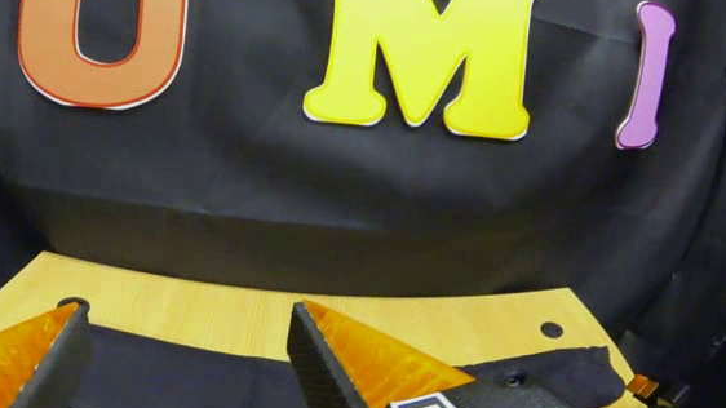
[request] What is the distance between the camera and the spot at pixel (327,128)? Use metres.
[reply] 0.521m.
[request] How far does the camera sit from the spot at pixel (34,57)? Use metres.
[reply] 0.405m.
[request] What distance separates the spot at pixel (173,349) from the camera? Use metres.
[reply] 0.495m.
[request] Estimate, in the real 3D scene, the distance from the spot at pixel (34,57) to the spot at pixel (327,128). Use metres.
[reply] 0.437m.
[request] The spot at pixel (269,227) and the spot at pixel (428,289): which one is nearer to the camera?
[reply] The spot at pixel (269,227).
[request] In this picture, how far from the camera is the spot at pixel (216,269)? Use metres.
[reply] 0.627m.
[request] how far is it the spot at pixel (428,289) to the spot at pixel (175,353)
Use metres.
[reply] 0.420m.
[request] Give the 3D distance separating the spot at pixel (173,349) and the spot at pixel (269,227). Use metres.
[reply] 0.238m.
